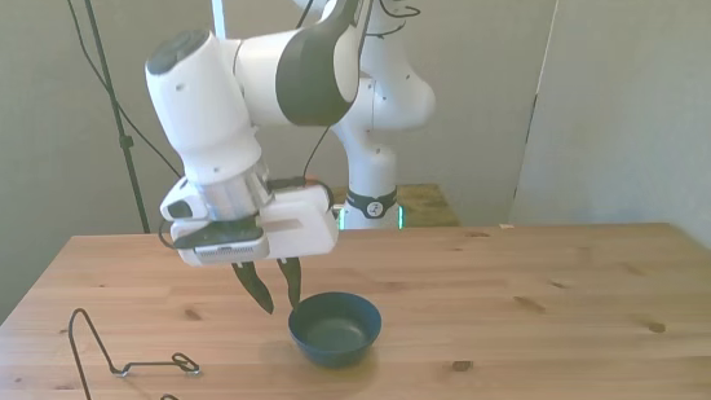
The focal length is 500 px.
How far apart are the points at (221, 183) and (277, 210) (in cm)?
7.1
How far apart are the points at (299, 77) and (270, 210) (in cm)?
14.5
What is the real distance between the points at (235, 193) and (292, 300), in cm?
18.7
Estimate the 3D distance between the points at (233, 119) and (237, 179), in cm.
6.0
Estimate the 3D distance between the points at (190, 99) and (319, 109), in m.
0.13
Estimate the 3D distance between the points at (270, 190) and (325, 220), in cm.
6.9
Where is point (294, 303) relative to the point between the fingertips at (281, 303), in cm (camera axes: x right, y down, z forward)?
1.8, -0.2, -2.2
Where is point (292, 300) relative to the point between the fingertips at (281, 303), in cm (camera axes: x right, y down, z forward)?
1.6, -0.5, -2.5
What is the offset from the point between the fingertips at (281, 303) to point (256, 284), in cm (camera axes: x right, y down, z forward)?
-3.1, -2.7, -3.0
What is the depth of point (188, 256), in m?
0.64
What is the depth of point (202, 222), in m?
0.58
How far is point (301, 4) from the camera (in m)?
0.67
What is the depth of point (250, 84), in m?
0.52
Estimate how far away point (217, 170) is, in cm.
51.7
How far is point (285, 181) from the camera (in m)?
0.55
